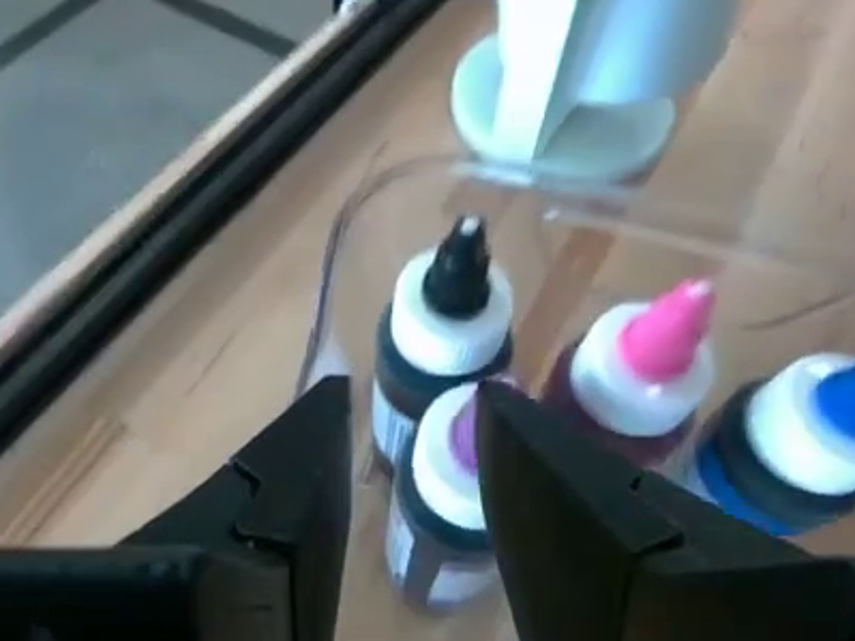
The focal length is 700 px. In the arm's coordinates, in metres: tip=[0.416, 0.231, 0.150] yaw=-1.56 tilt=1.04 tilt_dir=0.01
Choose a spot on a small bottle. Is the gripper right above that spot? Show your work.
Small bottle: at (813, 438)
Where the gripper would land: (410, 544)
Gap right in the picture ≈ 0.081 m
Gap up in the picture ≈ 0.011 m
Picture right, in the arm's axes = (cos(yaw), sin(yaw)) = (cos(-1.56), sin(-1.56)) = (0.011, -1.000)
Picture up, in the arm's axes = (-sin(yaw), cos(yaw)) = (1.000, 0.011)
Move = gap right × picture right + gap up × picture up = 0.081 × (0.011, -1.000) + 0.011 × (1.000, 0.011) = (0.012, -0.081) m
Goal = tip + move = (0.416, 0.231) + (0.012, -0.081) = (0.428, 0.150) m
Distance to move = √(0.012² + (-0.081)²) = 0.082 m
Lined up (within 0.02 m)? 0.082 ≥ 0.02, so no
